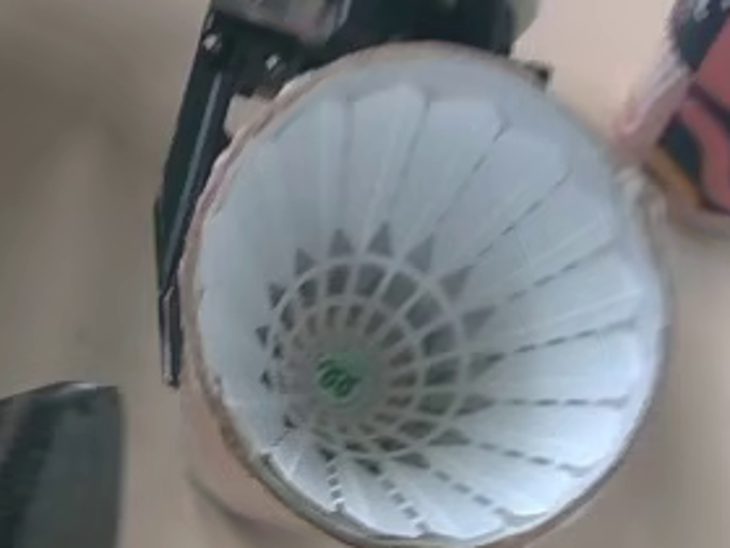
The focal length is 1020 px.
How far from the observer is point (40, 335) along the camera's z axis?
282mm

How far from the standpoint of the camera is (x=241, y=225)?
15.2cm

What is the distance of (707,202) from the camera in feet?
1.110

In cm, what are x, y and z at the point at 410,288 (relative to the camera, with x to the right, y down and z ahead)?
(0.8, 0.3, 18.5)

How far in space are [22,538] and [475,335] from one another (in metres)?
0.121

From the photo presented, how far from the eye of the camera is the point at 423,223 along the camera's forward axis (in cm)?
17.6

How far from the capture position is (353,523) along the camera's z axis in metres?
0.133

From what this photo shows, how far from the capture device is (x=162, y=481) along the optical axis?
0.865 feet

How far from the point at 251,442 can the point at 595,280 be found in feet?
0.204

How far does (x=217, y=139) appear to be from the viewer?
0.224 metres

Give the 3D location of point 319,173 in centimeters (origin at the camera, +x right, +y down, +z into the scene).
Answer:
(-0.7, -1.6, 16.1)

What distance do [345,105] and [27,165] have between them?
0.197m

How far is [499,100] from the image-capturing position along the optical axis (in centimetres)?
15.6

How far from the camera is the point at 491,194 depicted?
0.168 metres

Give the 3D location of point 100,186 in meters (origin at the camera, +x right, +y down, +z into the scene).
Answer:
(-0.082, -0.027, 0.317)
